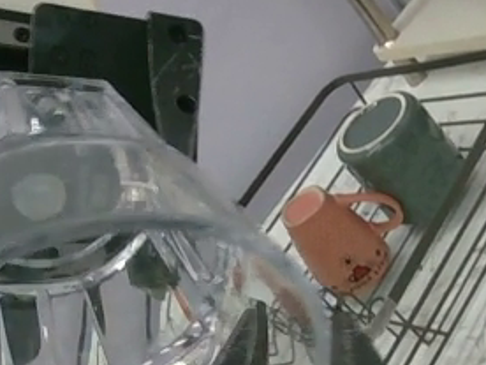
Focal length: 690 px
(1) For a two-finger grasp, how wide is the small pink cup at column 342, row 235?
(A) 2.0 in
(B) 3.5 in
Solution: B
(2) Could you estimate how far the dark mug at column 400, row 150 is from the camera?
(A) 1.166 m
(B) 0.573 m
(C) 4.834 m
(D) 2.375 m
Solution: B
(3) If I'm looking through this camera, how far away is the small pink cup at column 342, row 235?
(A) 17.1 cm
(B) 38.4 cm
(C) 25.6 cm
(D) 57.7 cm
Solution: D
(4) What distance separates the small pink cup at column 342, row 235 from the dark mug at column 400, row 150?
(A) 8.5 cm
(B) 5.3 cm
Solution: A
